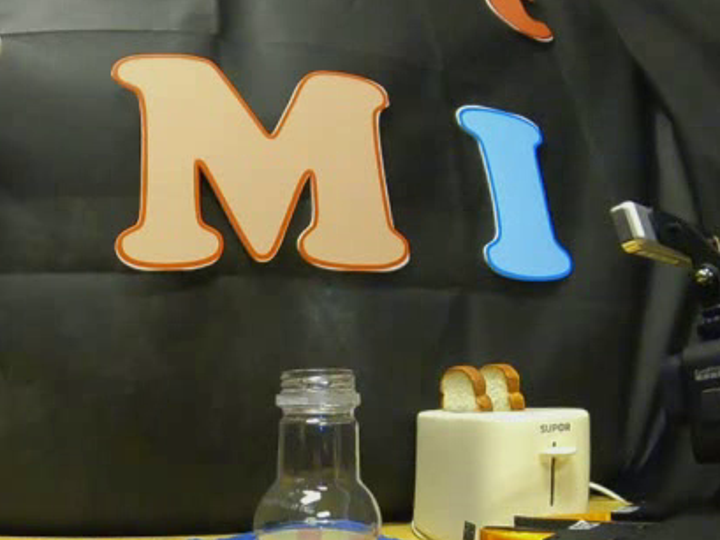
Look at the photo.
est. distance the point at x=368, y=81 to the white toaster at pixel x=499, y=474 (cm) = 57.5
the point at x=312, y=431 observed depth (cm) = 23.7
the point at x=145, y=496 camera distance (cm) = 51.7
